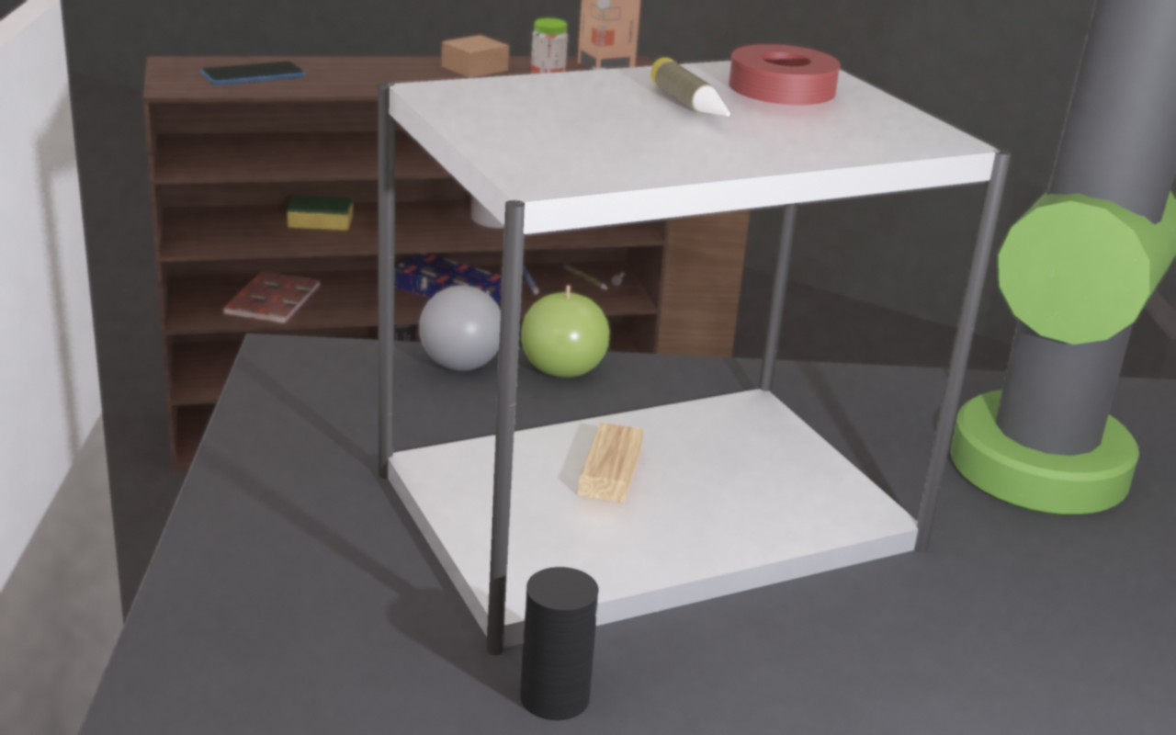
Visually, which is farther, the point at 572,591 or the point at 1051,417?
the point at 1051,417

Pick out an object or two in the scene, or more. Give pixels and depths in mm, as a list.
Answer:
- block (611, 462): 981 mm
- marker (687, 87): 870 mm

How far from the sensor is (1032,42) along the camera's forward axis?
3074mm

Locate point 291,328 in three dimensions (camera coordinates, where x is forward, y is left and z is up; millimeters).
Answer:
(2564, 521, 69)

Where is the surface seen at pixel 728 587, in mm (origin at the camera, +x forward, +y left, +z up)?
(911, -88, -137)

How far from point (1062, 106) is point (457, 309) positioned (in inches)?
91.33

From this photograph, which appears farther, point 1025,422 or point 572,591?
point 1025,422

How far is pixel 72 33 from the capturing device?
4.642m

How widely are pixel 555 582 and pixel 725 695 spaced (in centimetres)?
12.6

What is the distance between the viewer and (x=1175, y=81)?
0.901 metres

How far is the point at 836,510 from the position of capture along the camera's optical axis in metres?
0.978

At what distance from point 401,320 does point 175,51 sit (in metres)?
2.217

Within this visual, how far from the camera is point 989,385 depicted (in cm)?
119.2

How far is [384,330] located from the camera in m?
0.953

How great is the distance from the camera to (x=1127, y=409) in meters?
1.170

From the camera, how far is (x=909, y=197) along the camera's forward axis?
3349 mm

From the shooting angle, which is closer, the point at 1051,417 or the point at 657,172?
the point at 657,172

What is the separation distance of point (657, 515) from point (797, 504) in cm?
9.9
